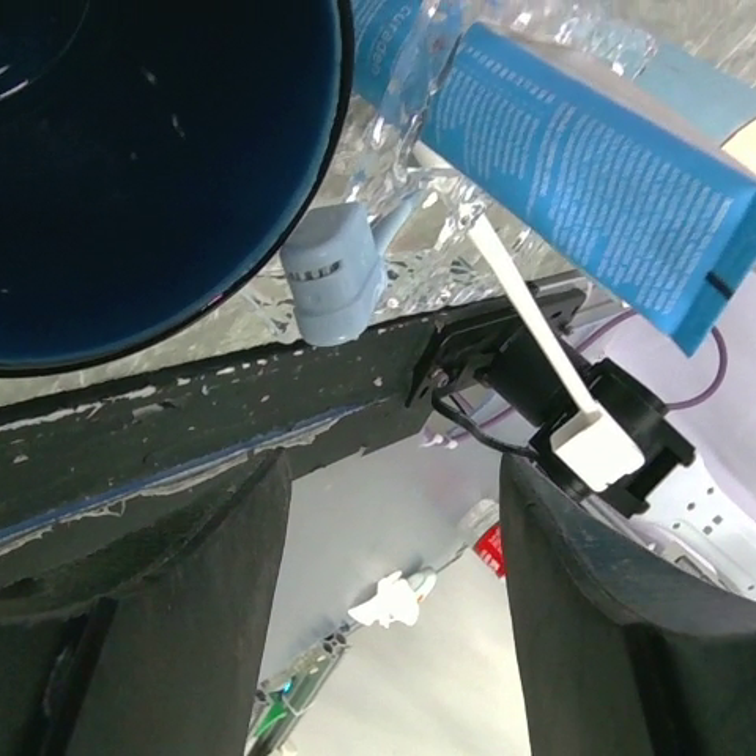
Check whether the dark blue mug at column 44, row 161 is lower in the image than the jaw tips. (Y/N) N
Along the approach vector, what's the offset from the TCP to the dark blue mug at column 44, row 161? approximately 1.9 inches
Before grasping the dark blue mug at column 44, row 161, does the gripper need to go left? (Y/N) Y
